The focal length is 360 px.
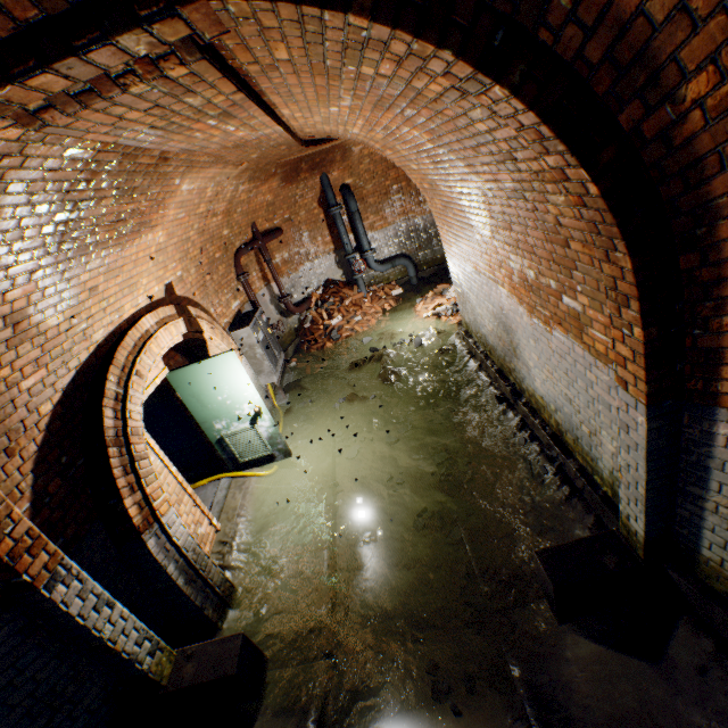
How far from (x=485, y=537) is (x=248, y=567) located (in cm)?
298

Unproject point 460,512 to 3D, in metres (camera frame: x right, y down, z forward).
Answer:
(1.22, 1.88, 4.60)

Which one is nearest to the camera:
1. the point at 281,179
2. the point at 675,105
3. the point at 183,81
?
the point at 675,105

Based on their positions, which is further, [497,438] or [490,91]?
[497,438]

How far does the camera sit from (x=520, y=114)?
1.50 meters

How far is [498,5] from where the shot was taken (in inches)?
49.6

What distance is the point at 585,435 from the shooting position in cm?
362

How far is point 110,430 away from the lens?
3420 millimetres

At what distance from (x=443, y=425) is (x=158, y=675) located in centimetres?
455

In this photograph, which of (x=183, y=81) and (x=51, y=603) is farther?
(x=51, y=603)

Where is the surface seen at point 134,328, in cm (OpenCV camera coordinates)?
(-266, -42, 422)

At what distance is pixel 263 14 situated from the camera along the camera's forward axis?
1.32 meters

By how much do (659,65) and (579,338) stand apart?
2.19m

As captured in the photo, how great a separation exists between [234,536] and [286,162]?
7.37m

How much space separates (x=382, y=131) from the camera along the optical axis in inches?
156

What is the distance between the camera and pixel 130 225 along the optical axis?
147 inches

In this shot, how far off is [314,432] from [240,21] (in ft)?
20.1

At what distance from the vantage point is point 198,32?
1.38m

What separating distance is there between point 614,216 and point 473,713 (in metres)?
3.58

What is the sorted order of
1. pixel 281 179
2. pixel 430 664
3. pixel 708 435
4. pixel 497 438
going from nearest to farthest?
pixel 708 435
pixel 430 664
pixel 497 438
pixel 281 179

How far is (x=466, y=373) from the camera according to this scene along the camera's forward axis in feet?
22.0

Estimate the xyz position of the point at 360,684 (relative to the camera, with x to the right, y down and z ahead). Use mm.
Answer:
(-37, 3002, 3412)

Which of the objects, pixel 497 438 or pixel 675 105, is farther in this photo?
pixel 497 438
